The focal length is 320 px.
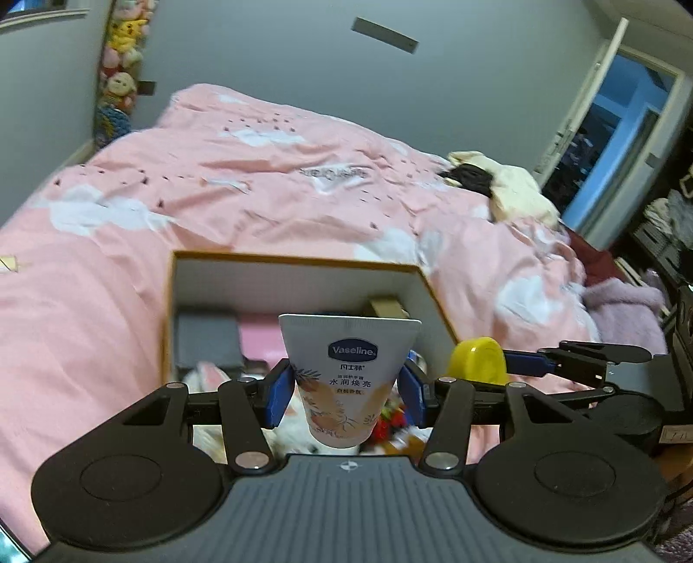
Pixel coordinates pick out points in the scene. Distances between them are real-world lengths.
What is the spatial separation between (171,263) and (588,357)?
357 millimetres

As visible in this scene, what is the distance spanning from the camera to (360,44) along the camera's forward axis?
4.899ft

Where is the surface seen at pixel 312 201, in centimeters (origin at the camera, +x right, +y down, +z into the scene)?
(-6.5, -15.7, 56.0)

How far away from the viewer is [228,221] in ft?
1.504

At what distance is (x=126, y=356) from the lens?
0.211m

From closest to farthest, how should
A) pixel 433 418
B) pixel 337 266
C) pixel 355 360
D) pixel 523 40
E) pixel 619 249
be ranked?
pixel 433 418 → pixel 355 360 → pixel 337 266 → pixel 523 40 → pixel 619 249

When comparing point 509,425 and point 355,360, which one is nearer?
point 509,425

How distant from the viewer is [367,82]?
166.5cm

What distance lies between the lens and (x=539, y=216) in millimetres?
779

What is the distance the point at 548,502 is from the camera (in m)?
0.040

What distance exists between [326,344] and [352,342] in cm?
1.0

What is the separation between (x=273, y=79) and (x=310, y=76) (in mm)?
213

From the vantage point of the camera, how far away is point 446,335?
0.363 meters

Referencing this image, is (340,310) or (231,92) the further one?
(231,92)

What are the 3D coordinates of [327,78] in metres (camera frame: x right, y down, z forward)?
(-0.128, -1.246, 1.610)

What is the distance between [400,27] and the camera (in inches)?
56.73

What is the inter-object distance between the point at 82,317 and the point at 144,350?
0.067 m

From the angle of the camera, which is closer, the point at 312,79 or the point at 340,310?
the point at 340,310

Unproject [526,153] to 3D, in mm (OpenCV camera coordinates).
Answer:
(1342, -1023, 2019)

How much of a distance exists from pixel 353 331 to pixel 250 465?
7.2 centimetres

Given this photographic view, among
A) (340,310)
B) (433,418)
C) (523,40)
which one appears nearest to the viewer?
(433,418)

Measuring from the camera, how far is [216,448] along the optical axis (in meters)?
0.227

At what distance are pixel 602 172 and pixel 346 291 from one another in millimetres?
3686
